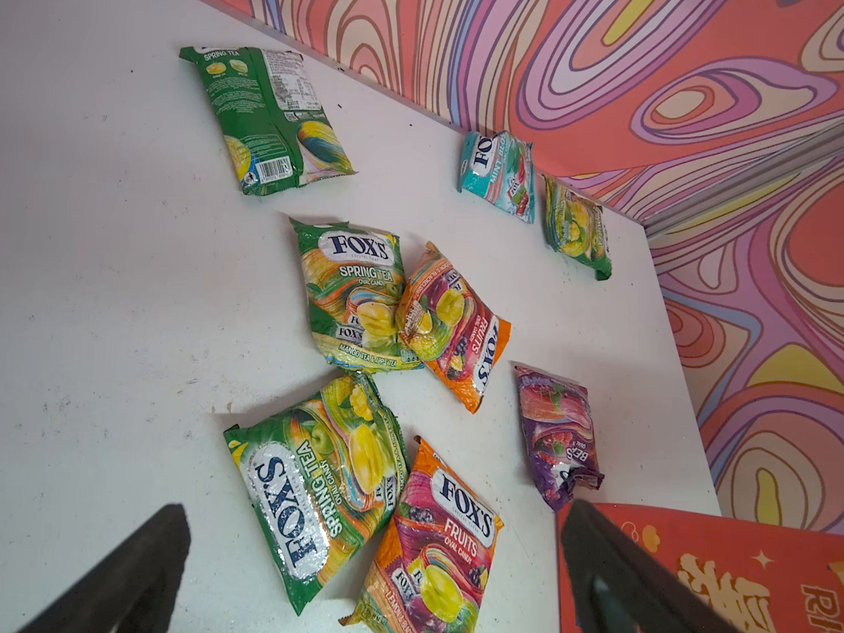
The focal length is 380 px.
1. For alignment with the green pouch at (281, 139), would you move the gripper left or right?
Going by the photo, left.
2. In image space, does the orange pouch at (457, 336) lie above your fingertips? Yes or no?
Yes.
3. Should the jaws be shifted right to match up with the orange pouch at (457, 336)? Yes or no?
yes
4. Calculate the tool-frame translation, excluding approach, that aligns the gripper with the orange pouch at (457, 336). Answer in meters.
The gripper should go 0.098 m to the right and 0.112 m down.
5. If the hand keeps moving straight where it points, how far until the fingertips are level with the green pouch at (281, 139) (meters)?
The green pouch at (281, 139): 0.356 m.
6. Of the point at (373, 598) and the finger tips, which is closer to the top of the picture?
The finger tips are nearer the top of the picture than the point at (373, 598).
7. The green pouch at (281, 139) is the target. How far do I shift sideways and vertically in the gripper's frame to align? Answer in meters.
To center the green pouch at (281, 139) on the tool axis, the gripper moves 0.084 m to the left and 0.063 m up.
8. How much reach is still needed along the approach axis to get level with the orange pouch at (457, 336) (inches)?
The orange pouch at (457, 336): 11.2 in.
